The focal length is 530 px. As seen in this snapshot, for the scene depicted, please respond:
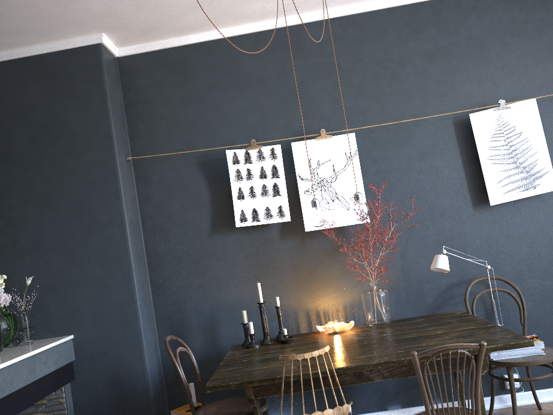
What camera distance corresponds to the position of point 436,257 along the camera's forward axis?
3.28 m

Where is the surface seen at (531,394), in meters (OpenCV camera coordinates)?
(1.77, 1.30, 3.70)

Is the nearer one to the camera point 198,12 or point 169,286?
point 198,12

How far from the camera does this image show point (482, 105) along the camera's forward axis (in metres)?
3.87

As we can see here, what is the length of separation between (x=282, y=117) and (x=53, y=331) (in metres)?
2.22

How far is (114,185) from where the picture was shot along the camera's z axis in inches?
144

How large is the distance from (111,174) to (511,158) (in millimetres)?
2780

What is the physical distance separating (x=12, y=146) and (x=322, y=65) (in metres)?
2.29

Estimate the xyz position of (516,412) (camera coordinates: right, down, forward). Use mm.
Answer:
(1431, 1222, 3173)

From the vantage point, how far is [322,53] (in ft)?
13.0

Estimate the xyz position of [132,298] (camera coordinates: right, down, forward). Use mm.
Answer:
(-983, 621, 3596)

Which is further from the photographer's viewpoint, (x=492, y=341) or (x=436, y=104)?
(x=436, y=104)

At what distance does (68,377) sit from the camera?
3.49 meters

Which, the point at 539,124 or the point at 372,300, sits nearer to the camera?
the point at 372,300

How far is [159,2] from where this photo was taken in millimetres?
3405

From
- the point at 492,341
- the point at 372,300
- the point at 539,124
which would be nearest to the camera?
the point at 492,341

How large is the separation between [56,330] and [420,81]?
3116 millimetres

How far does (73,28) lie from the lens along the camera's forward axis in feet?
11.7

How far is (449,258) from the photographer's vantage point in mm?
3810

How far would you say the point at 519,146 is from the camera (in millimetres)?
3745

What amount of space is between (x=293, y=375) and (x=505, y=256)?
2.02 meters

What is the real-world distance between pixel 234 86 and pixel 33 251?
6.08ft

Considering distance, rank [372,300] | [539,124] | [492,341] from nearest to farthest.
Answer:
[492,341]
[372,300]
[539,124]
